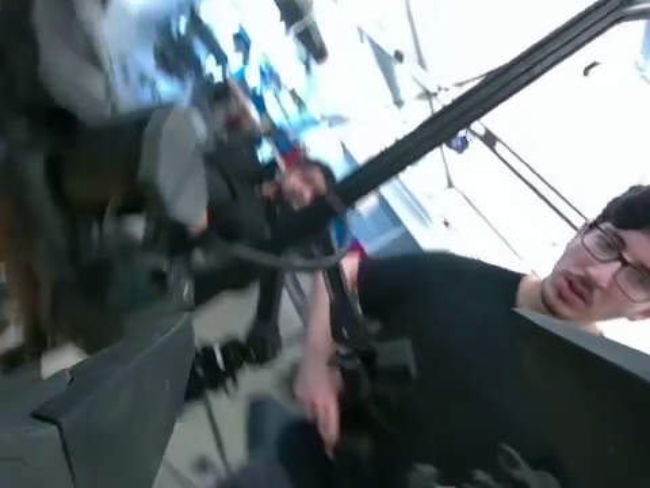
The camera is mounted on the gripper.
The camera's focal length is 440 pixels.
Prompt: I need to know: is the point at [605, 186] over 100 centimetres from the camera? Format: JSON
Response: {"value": true}

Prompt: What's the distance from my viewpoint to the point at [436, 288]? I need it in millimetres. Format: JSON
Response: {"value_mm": 791}

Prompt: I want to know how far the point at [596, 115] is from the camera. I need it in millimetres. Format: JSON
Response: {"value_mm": 2311}

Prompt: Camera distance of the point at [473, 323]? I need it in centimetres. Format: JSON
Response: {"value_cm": 74.6}

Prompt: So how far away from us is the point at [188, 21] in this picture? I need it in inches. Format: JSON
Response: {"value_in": 149.0}

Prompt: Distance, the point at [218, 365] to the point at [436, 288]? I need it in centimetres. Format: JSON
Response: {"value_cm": 41.9}

